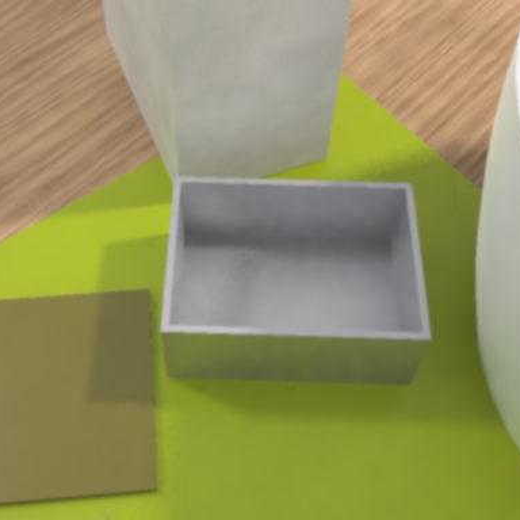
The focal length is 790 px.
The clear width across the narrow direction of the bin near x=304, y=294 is 66 mm.
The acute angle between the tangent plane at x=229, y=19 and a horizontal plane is 90°.
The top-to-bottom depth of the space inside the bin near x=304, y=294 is 36 mm.
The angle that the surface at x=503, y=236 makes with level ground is 83°.
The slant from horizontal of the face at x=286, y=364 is 90°.
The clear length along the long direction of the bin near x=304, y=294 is 91 mm.
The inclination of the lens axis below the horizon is 56°.
